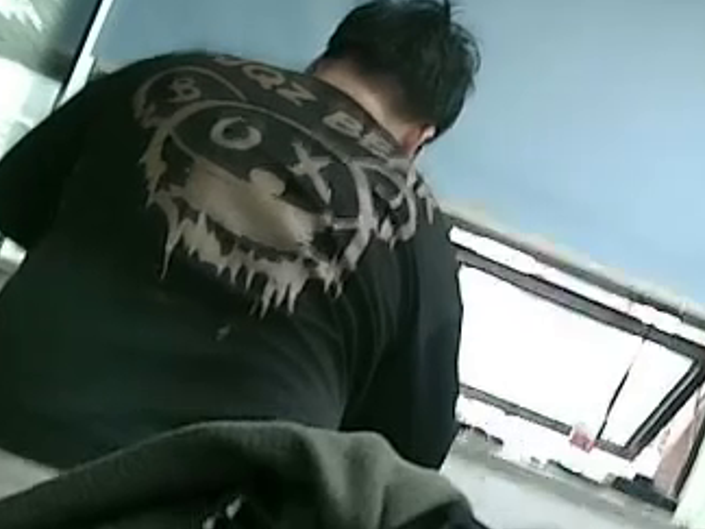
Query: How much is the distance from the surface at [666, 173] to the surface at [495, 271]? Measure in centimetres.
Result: 51
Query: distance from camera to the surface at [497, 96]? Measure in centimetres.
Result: 250
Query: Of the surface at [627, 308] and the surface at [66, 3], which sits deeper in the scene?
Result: surface at [627, 308]
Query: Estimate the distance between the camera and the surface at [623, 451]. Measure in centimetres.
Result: 252
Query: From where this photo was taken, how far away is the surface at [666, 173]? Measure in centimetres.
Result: 251
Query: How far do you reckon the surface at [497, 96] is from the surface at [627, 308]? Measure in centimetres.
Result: 64
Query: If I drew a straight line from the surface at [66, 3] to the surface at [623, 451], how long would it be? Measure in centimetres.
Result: 170
